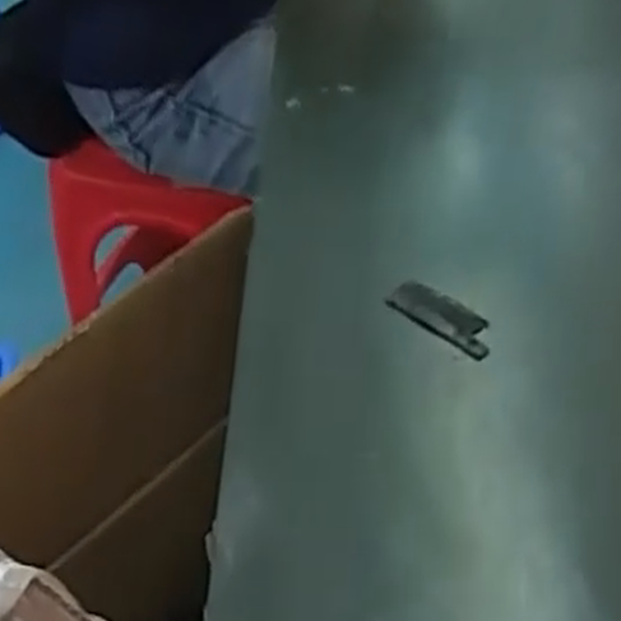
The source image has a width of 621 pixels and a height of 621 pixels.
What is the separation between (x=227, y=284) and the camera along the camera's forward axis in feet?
2.04

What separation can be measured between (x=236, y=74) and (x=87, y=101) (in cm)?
16.9

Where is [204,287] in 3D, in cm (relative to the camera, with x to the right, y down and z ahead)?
(-6.4, -1.3, 62.3)

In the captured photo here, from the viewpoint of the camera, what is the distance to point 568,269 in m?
0.42

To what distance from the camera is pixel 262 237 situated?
1.416 ft

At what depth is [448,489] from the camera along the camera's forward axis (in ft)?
1.00

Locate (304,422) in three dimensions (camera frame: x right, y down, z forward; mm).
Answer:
(-2, 39, 343)

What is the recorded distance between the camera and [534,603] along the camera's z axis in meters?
0.27

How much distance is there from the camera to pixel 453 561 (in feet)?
0.94

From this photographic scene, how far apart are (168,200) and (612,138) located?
2.210ft

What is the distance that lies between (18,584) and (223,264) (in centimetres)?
23.5

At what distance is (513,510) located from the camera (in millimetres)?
296

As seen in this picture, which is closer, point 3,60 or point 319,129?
point 319,129

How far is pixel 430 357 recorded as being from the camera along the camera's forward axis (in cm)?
35.1

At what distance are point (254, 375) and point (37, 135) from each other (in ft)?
2.62

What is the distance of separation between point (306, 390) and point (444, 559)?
0.09 m

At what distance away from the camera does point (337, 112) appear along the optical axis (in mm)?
478

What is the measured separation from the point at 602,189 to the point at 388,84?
11.2 centimetres

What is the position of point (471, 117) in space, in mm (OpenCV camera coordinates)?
(75, -89, 473)
